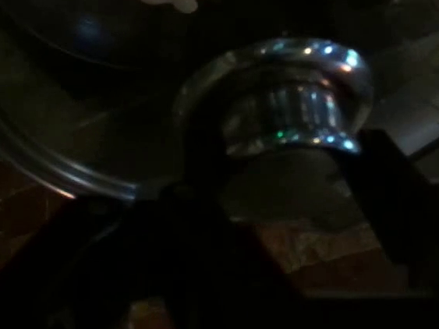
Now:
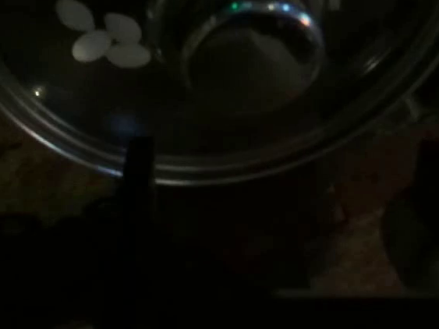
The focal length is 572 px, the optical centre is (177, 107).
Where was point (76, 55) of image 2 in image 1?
out of view
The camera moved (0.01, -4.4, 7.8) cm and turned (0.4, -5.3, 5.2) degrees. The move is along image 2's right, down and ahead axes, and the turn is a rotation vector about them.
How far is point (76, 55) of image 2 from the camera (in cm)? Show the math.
Same point in image 1: out of view, so can't triangulate
Estimated depth: about 24.2 cm
